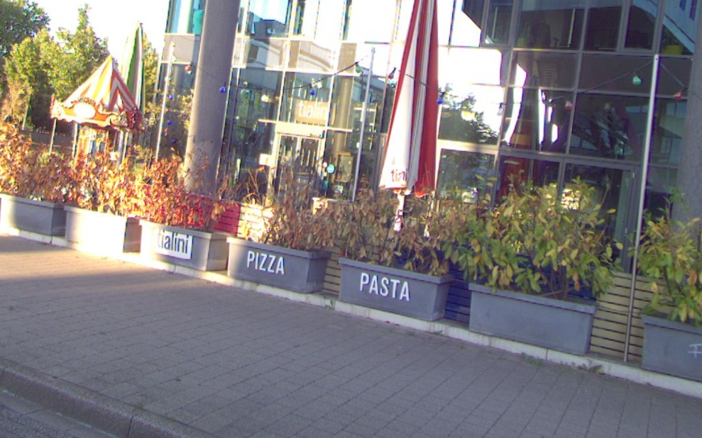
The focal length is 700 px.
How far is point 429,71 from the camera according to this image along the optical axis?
10.7 metres

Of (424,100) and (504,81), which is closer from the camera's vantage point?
(424,100)

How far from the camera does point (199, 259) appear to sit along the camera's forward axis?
766cm

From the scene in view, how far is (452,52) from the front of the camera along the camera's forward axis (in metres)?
15.5

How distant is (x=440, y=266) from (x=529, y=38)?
969 centimetres

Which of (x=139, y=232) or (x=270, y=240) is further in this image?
(x=139, y=232)

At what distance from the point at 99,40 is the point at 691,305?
2917 cm

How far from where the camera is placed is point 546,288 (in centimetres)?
676

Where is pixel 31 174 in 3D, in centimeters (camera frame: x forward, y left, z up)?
(886, 424, 55)

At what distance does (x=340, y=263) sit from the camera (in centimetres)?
750

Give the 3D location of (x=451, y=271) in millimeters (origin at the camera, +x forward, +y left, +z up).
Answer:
(7001, -944, -479)

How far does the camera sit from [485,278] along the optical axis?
656 centimetres

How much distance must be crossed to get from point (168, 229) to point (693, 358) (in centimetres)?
514

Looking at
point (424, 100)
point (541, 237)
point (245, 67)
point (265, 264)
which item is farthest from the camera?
point (245, 67)

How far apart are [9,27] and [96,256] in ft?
237

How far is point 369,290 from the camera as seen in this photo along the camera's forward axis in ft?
22.4

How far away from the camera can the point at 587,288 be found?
21.2 ft

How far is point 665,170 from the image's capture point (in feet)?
45.8

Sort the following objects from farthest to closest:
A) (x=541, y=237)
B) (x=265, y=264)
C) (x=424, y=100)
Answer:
1. (x=424, y=100)
2. (x=265, y=264)
3. (x=541, y=237)

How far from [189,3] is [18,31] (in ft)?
200

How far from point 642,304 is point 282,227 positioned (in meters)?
3.35

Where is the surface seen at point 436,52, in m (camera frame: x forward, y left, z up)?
(10.73, -1.27, 2.46)
